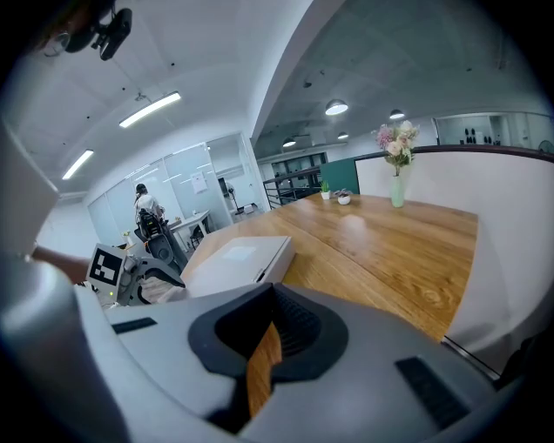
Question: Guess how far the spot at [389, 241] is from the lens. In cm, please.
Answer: Its depth is about 29.4cm.

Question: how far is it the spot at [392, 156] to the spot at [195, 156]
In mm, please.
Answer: About 3610mm.

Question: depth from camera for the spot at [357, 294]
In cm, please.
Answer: The depth is 20.6cm.

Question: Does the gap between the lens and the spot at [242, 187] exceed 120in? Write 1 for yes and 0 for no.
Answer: 1

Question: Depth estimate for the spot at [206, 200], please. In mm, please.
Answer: 3009mm.

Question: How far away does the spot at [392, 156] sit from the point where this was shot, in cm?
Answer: The depth is 33.7cm.

